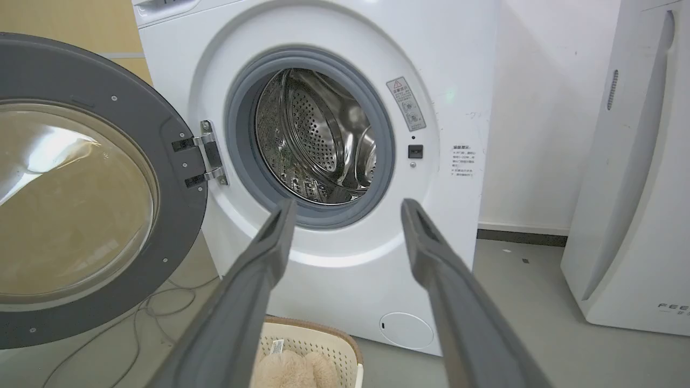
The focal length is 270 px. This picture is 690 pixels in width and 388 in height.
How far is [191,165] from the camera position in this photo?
20.34 inches

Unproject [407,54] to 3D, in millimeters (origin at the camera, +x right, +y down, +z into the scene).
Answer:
(84, -182, 350)

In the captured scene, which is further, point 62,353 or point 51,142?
point 62,353

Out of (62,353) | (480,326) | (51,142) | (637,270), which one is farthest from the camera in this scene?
(62,353)

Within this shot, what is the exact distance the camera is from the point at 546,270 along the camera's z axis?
794 mm

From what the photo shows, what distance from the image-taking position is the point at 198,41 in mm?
449

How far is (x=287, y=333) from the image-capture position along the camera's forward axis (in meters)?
0.549

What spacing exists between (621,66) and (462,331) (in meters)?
0.728

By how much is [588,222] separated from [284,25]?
78.4 cm

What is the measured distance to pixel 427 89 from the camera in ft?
1.176

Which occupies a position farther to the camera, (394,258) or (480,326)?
(394,258)

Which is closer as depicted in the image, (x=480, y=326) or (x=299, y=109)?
(x=480, y=326)

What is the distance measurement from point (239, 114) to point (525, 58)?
75.7 centimetres

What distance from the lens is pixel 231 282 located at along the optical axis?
72 millimetres

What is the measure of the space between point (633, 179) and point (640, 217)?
0.240ft

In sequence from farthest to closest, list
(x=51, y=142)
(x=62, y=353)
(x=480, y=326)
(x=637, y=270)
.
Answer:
(x=62, y=353) > (x=637, y=270) > (x=51, y=142) > (x=480, y=326)

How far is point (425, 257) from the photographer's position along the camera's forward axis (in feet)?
0.271

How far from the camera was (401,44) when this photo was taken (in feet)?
1.142

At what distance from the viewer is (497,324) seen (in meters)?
0.062

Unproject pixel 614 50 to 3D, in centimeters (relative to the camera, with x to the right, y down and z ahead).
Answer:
(55.6, -28.9, 51.5)

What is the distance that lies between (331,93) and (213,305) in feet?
2.634

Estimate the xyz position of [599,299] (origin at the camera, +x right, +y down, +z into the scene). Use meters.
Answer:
(0.577, 0.245, 0.573)

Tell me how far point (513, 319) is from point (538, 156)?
1.566 feet
